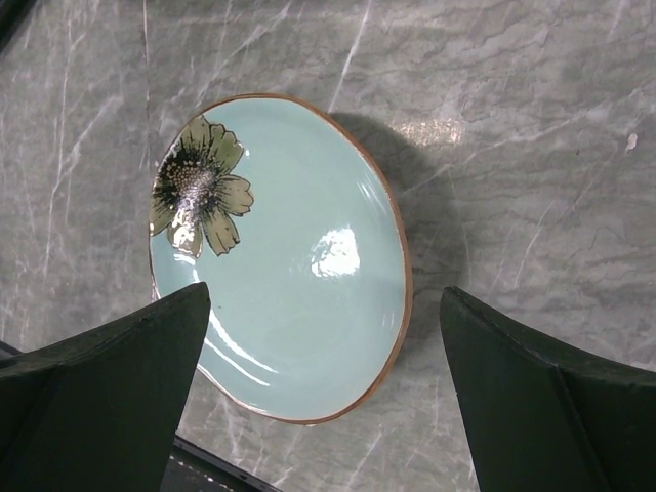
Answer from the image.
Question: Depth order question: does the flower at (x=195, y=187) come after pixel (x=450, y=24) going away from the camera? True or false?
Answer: True.

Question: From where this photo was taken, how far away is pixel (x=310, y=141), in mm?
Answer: About 215 mm.

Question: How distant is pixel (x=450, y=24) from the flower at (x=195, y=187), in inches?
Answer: About 7.3 in.

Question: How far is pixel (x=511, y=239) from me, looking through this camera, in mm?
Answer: About 213 mm.

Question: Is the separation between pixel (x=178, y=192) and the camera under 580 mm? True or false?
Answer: True.

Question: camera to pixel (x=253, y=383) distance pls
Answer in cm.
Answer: About 26.7 cm.

